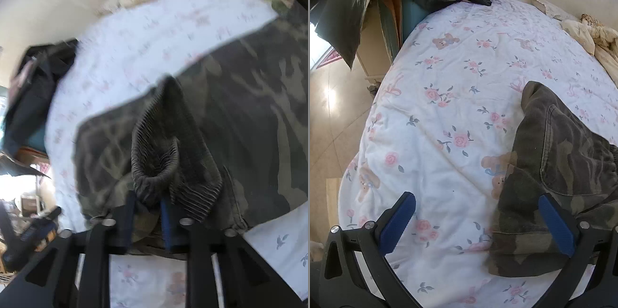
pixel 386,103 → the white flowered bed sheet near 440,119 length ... 94 millimeters
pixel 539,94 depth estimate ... 189 millimeters
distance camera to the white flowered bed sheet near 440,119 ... 197 millimeters
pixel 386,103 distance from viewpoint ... 197 millimeters
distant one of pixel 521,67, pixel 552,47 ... Pixel 552,47
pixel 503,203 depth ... 161 millimeters
